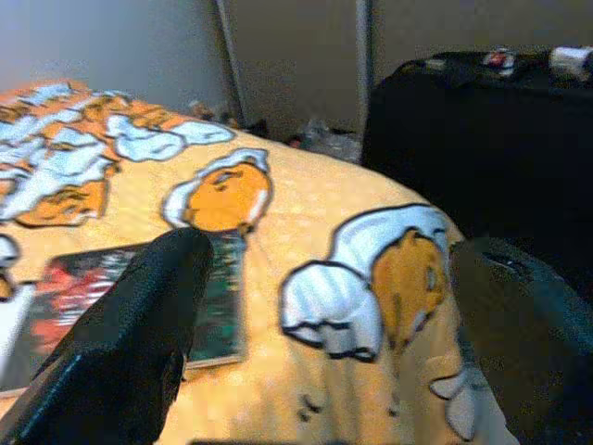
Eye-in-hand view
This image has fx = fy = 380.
Question: So how far away from us is the surface at (293, 411) in this picture? (in centimeters)
Answer: Roughly 29.8 centimeters.

Question: how far away is the surface at (504, 343) from the surface at (184, 219)
(in centimeters)
Answer: Roughly 40.5 centimeters.

Question: Tell which is farther away: the surface at (198, 283) or the surface at (367, 60).
Answer: The surface at (367, 60).

